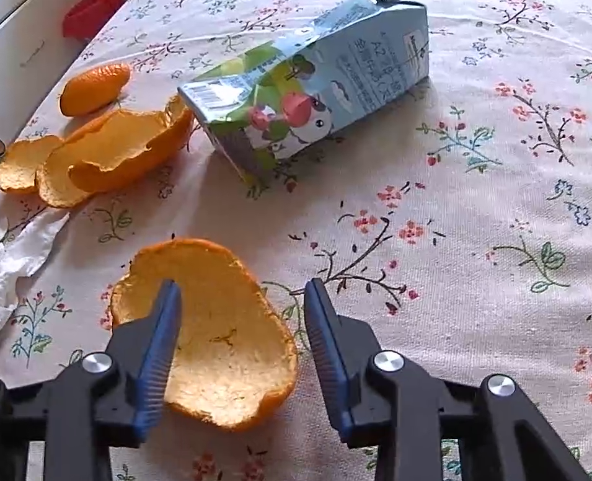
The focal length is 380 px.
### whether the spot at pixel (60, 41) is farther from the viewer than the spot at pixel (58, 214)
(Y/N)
Y

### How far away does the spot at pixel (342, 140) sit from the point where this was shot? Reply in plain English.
The range from the camera to the spot at pixel (342, 140) is 18.0 centimetres.

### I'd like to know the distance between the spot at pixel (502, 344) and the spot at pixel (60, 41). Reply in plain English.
The 3D distance between the spot at pixel (502, 344) and the spot at pixel (60, 41) comes to 155.4 centimetres.

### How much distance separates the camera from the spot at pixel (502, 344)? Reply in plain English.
Judging by eye, the spot at pixel (502, 344) is 11.5 centimetres from the camera.

